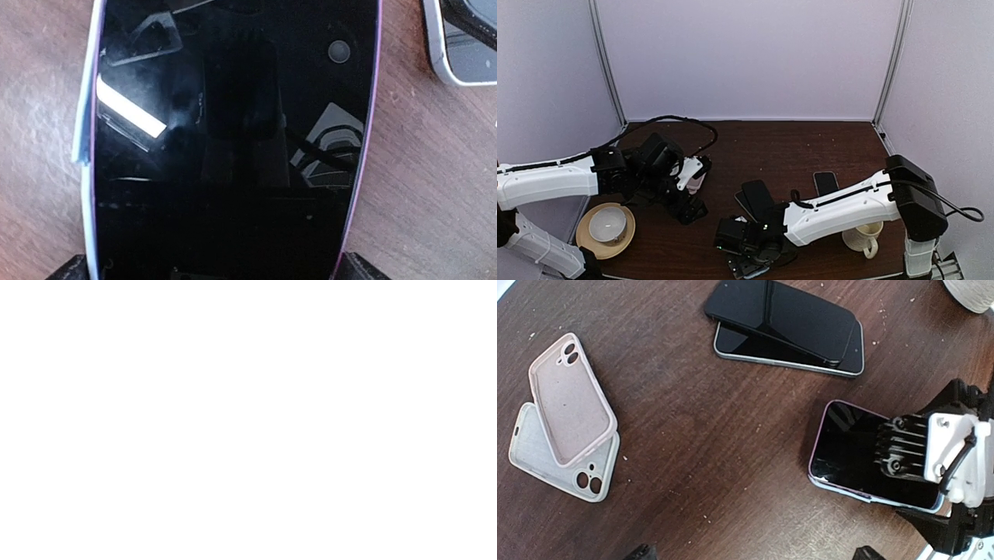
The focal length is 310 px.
fingertip-to-phone @ (225, 124) lateral offset ... right: 0.2 cm
fingertip-to-pale blue strip @ (90, 97) lateral offset ... left: 3.3 cm
the pale blue strip @ (90, 97) above/below tool axis (wrist cam) ... up: 6.0 cm
